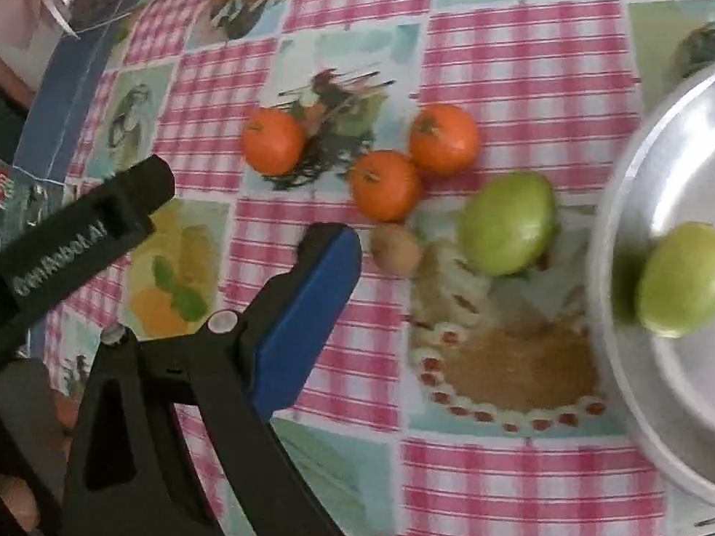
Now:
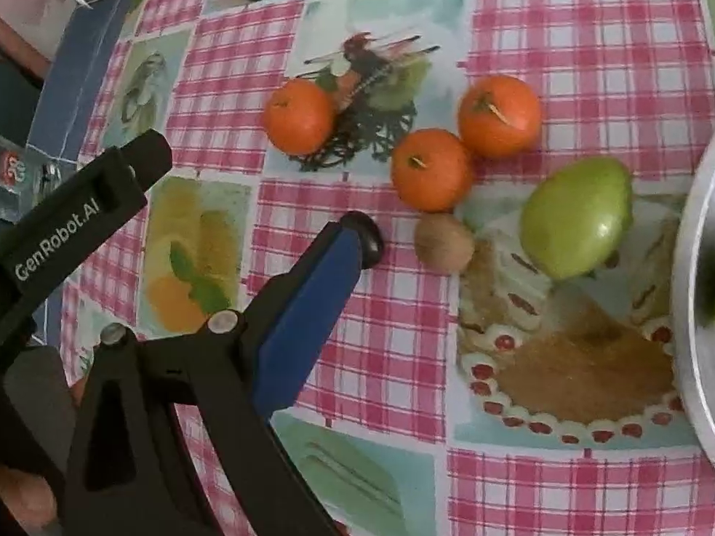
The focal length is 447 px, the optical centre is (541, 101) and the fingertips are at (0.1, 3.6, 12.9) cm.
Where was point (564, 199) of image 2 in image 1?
[492, 209]
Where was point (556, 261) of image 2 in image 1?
[487, 260]
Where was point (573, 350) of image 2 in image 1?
[510, 345]
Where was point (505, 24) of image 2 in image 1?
[452, 60]
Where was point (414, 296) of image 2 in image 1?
[371, 298]
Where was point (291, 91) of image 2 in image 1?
[265, 118]
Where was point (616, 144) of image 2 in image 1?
[546, 162]
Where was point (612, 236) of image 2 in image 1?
[537, 241]
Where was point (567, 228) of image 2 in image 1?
[496, 234]
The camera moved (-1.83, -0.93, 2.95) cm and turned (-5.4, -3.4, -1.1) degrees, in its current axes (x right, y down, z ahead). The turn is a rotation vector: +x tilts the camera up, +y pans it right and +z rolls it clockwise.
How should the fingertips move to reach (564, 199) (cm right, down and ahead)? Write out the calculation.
Match in image 1: (492, 209)
Lens distortion: small
Without the rotation = (492, 209) rotated by (5.4, 3.4, 1.1) degrees = (518, 164)
Shift in x = 518 - 564 = -46 px
Pixels from centre = 518 - 541 = -23 px
Depth = (focal length × move right - pixels from centre × move ahead) / shift = (447 × (-1.83) - (-23) × 2.95) / (-46) = (-818.01 - (-67.85)) / (-46) = -750.16 / (-46) = 16.3 cm
Right of the camera = (x - centre x) × depth / focal length = (564 - 541) × 16.3 / 447 = 0.8 cm
Down from the camera = (y - centre y) × depth / focal length = (199 - 101) × 16.3 / 447 = 3.6 cm
From the fingertips = (right, down, depth) - fingertips = (0.8, 3.6, 16.3) - (0.1, 3.6, 12.9) = (0.7, 0.0, 3.4) cm
Between the fingers? no
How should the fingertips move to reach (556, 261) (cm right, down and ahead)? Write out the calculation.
Match in image 1: (487, 260)
Lens distortion: small
Without the rotation = (487, 260) rotated by (5.4, 3.4, 1.1) degrees = (512, 212)
Shift in y = 212 - 261 = -49 px
Pixels from centre = 212 - 101 = 111 px
Depth = (focal length × move down - pixels from centre × move ahead) / shift = (447 × (-0.93) - 111 × 2.95) / (-49) = (-415.71 - 327.45) / (-49) = -743.16 / (-49) = 15.2 cm
Right of the camera ≈ 0.5 cm
Down from the camera ≈ 5.7 cm
From the fingertips = (right, down, depth) - fingertips = (0.5, 5.7, 15.2) - (0.1, 3.6, 12.9) = (0.4, 2.1, 2.3) cm
Between the fingers? no
